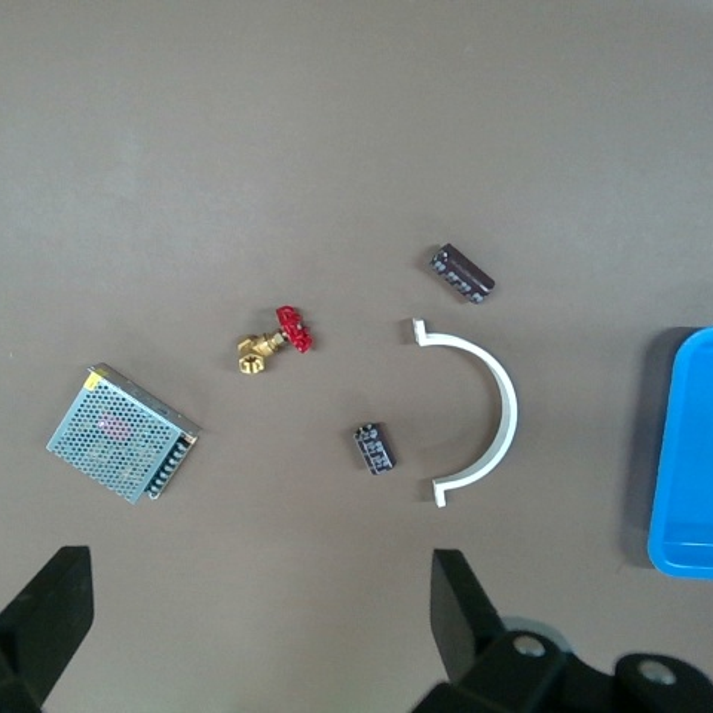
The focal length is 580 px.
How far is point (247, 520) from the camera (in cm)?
64.0
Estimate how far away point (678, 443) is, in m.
0.602
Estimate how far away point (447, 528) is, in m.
0.632
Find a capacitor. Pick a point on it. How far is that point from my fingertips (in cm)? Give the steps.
Where the fingertips would meet: at (261, 580), depth ≈ 16.4 cm
Capacitor: at (464, 274), depth ≈ 56.0 cm
Ahead = object depth − fingertip depth = 56.0 − 16.4 = 39.6 cm
Right of the fingertips ≈ 17.3 cm
Down from the fingertips ≈ -14.9 cm
Straight-line distance = √(ahead² + right² + down²) = √(39.6² + 17.3² + (-14.9)²) = 45.7 cm
